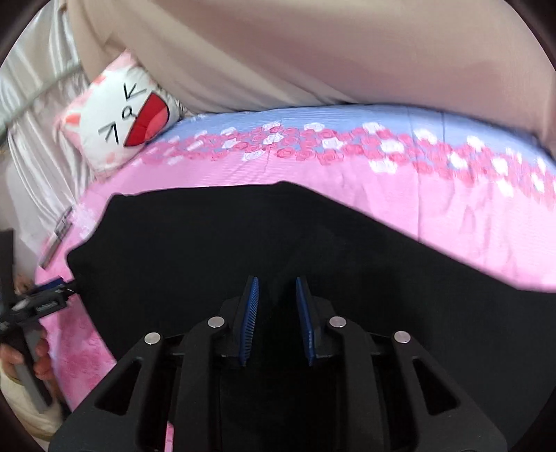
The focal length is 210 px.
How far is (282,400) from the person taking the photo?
0.320 feet

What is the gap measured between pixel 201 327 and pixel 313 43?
1.219 feet

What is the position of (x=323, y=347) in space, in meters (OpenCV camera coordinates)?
(0.017, 0.044, 0.068)

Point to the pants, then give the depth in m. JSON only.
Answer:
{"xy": [278, 243], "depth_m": 0.171}

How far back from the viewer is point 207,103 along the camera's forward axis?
500 mm

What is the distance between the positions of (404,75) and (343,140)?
15.9cm

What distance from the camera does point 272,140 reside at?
0.344 metres

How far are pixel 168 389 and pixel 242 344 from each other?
0.035 metres

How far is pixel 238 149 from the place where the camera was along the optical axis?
35.1cm

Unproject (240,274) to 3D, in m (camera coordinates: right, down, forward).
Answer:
(-0.029, 0.038, 0.164)

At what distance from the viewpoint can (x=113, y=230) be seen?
25.7 cm

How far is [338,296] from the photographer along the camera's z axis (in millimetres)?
133

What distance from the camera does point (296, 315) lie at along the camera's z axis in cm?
13.0

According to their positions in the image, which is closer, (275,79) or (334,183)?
(334,183)

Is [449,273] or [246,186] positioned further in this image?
[246,186]

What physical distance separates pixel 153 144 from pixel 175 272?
1.797 feet

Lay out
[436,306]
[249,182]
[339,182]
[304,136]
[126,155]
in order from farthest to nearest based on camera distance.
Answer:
[126,155], [304,136], [249,182], [339,182], [436,306]

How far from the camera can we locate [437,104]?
25.2cm
